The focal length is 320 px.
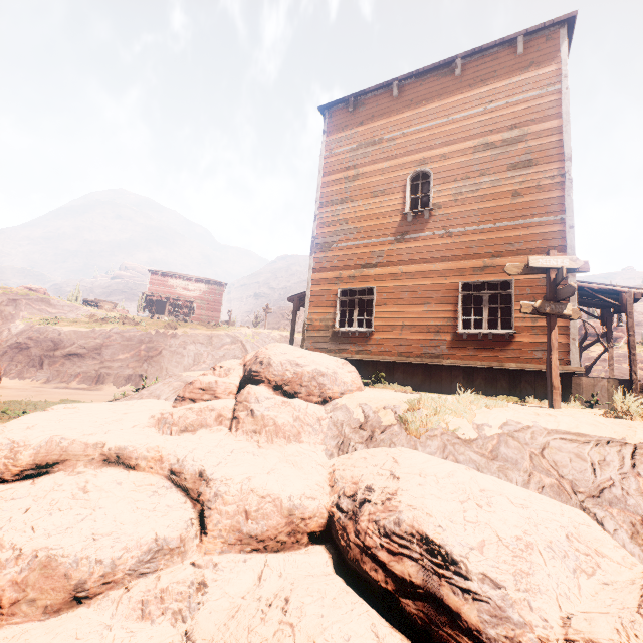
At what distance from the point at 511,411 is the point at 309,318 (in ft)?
26.5

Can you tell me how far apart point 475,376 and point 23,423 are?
31.3ft

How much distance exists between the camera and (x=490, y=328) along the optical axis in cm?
1603

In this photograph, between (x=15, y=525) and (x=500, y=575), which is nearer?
(x=500, y=575)

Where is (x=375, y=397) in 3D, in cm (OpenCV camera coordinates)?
(98, 138, 584)

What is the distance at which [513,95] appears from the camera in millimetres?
9820

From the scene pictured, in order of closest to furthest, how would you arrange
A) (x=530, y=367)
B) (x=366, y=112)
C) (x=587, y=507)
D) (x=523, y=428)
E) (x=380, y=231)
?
(x=587, y=507), (x=523, y=428), (x=530, y=367), (x=380, y=231), (x=366, y=112)

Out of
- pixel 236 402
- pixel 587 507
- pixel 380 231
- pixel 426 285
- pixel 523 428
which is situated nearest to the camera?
pixel 587 507

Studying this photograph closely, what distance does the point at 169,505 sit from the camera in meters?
3.52

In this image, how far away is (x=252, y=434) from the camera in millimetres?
4824

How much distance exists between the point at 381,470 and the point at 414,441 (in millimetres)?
841

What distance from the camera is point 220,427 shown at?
16.7 feet

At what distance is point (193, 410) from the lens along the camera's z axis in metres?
5.13

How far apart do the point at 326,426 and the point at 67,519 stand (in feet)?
10.9

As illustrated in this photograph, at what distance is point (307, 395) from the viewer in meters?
5.74

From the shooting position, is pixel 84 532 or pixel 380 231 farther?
pixel 380 231

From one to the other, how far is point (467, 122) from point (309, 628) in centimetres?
1275

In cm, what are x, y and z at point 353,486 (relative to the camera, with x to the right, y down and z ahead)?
(36, 187, 364)

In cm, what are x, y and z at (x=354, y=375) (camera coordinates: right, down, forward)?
(69, 113, 675)

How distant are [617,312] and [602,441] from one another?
35.7ft

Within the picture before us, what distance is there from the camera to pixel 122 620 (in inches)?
103

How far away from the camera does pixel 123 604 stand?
2.67 metres

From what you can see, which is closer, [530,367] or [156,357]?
[530,367]
